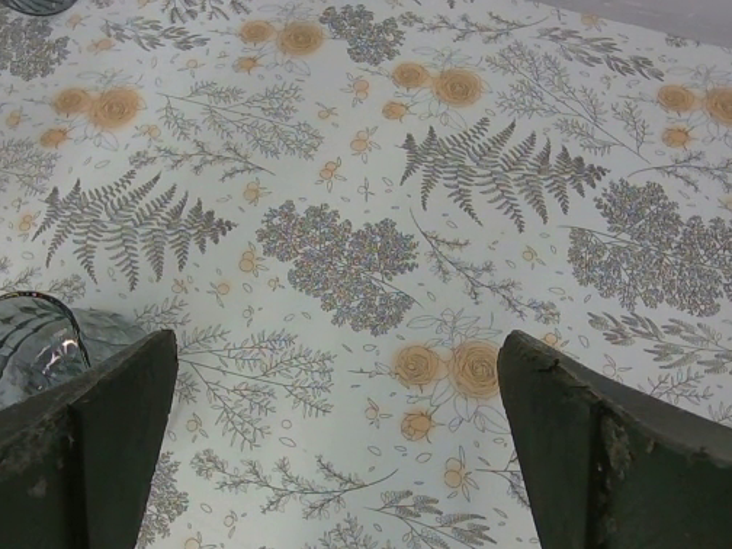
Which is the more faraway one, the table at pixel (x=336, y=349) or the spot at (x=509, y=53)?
the spot at (x=509, y=53)
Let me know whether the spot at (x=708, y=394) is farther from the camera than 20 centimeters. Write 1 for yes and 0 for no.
1
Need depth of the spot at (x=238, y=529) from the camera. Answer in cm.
~34.0 centimeters
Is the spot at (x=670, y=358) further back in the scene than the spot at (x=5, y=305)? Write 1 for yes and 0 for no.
1
